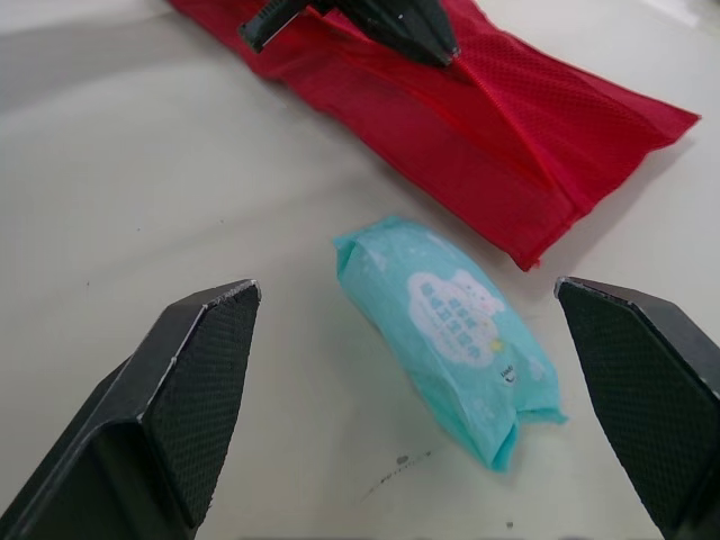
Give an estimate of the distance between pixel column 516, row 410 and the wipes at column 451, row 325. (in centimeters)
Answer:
around 3.4 centimetres
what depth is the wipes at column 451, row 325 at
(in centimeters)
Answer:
around 14.9 centimetres
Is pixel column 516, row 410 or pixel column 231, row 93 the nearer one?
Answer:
pixel column 516, row 410
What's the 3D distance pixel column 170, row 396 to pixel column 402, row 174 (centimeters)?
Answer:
around 17.4 centimetres
